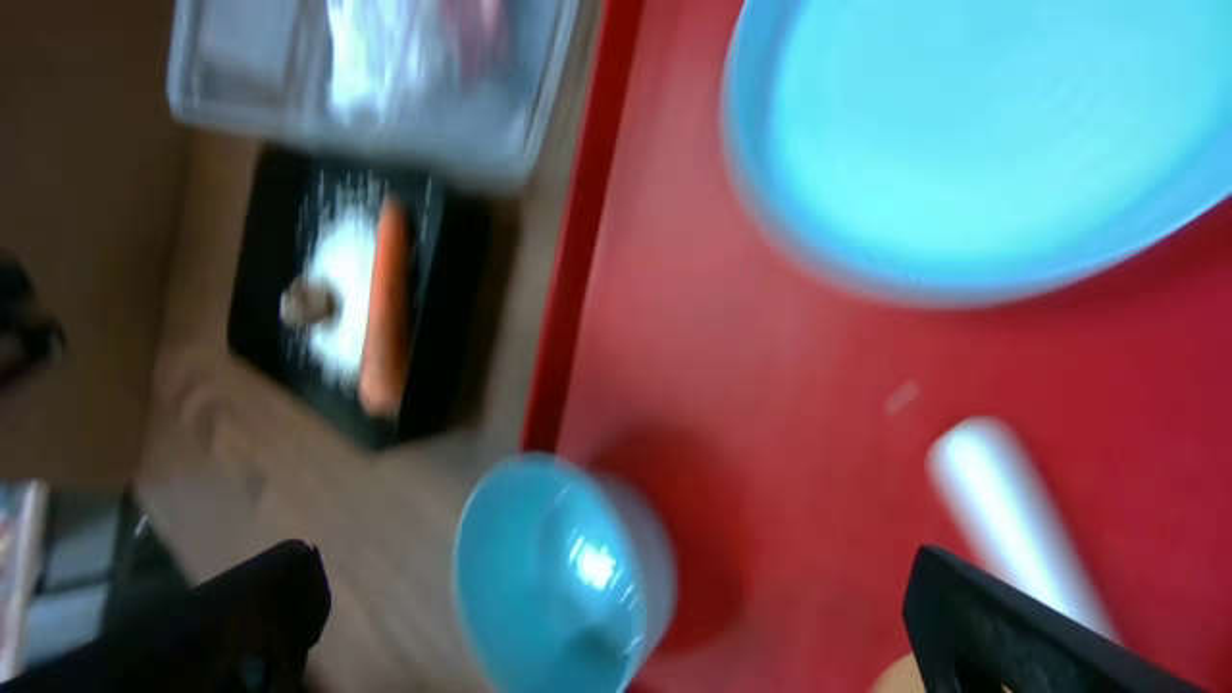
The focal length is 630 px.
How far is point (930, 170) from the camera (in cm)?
23.5
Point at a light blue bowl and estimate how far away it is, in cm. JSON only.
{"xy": [563, 584], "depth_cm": 33.8}
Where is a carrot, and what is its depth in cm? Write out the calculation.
Position in the image: (387, 337)
Edge pixels: (378, 415), (403, 211)
Size in the image = √((403 - 378)² + (415 - 211)²) = 206 px
Real size ≈ 14.4 cm
Distance from the camera = focal length · real size / size in the image = 630 · 14.4 / 206 = 44.0 cm
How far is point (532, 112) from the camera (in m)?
0.37
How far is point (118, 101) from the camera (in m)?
0.65
